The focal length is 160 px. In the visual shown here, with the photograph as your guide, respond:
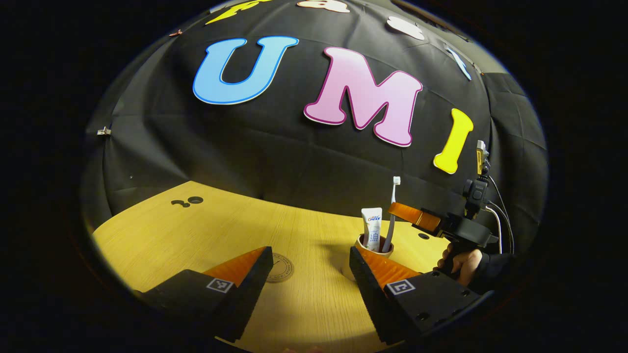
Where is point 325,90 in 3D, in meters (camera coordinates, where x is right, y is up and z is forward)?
(0.030, 0.285, 0.369)

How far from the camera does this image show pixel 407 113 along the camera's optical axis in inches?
15.64

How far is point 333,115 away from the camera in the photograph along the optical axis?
0.403 m

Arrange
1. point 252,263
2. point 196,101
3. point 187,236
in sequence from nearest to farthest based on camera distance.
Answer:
1. point 252,263
2. point 187,236
3. point 196,101

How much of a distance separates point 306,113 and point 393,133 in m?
0.272

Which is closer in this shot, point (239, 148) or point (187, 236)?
point (187, 236)

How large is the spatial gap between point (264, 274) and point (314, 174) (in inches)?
15.57

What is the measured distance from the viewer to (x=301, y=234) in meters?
0.379

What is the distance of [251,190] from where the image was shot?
1.668ft

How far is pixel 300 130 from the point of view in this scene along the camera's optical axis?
0.420 metres

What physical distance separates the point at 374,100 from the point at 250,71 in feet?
1.234

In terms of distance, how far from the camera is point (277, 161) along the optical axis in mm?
460

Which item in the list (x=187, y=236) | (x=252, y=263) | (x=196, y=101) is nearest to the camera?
(x=252, y=263)

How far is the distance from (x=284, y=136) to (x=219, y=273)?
16.14 inches

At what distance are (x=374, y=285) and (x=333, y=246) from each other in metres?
0.292

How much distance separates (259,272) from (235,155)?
433 mm

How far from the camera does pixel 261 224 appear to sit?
1.242 feet

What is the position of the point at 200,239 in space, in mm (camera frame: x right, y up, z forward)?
(-242, -140, 250)

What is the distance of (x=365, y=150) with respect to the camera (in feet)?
1.490

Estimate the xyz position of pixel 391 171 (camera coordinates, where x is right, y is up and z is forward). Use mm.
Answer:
(258, 38, 481)

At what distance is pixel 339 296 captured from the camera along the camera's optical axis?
7.86 inches

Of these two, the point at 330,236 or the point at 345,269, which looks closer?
the point at 345,269

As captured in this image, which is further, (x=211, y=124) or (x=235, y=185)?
(x=235, y=185)
